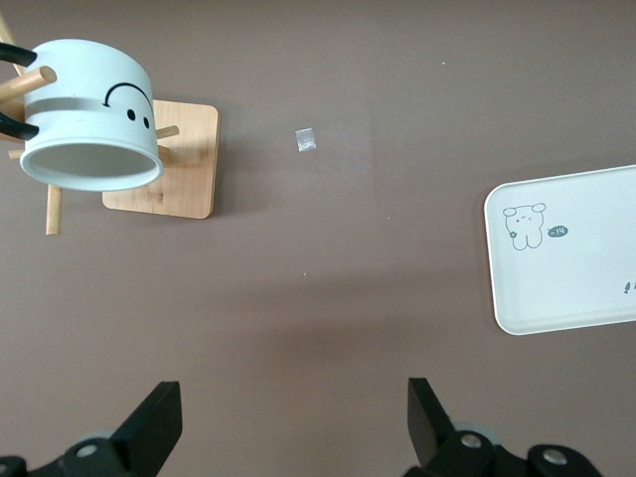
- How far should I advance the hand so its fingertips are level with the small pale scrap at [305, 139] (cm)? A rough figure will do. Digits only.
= 39
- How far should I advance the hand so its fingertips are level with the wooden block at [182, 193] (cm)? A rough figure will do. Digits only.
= 39
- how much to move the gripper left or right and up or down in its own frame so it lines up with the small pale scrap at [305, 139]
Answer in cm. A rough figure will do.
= 1 left / 17 up
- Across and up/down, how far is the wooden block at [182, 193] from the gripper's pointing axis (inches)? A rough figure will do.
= 7 left / 4 up
